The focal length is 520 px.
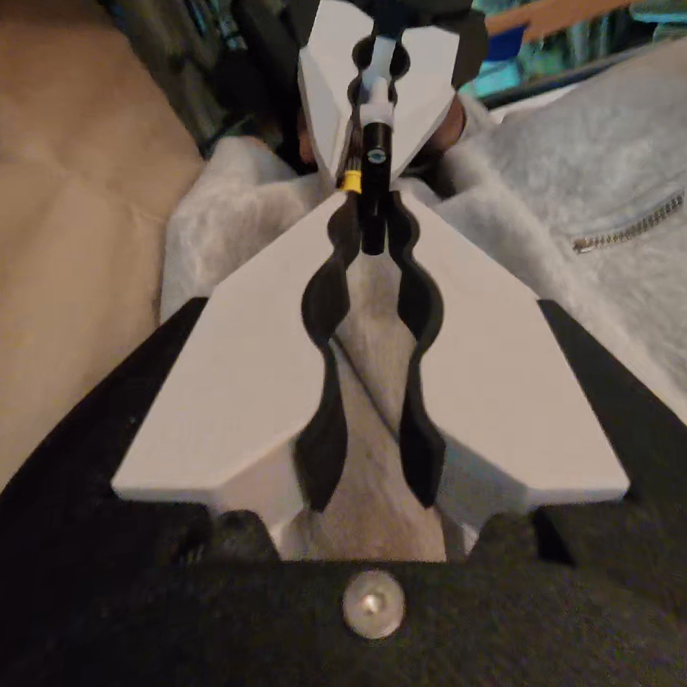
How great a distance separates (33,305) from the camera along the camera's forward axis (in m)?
0.13

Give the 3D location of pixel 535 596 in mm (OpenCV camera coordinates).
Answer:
(19, 24, 55)

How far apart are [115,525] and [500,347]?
0.06m

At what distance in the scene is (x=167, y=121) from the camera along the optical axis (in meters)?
0.26

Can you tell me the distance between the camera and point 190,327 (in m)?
0.09

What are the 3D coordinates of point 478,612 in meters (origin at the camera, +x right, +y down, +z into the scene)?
(0.013, 0.025, 0.054)

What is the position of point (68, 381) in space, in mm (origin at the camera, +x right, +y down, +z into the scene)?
(-62, 7, 128)

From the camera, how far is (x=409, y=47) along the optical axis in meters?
0.20

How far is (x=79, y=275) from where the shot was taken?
0.14 meters

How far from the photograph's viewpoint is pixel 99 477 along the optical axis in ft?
0.23

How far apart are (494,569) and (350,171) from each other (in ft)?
0.46

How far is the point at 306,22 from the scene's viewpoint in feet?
0.64

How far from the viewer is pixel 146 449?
7.4 cm

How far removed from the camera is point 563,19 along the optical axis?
7.988ft

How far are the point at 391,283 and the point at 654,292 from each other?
0.309 feet
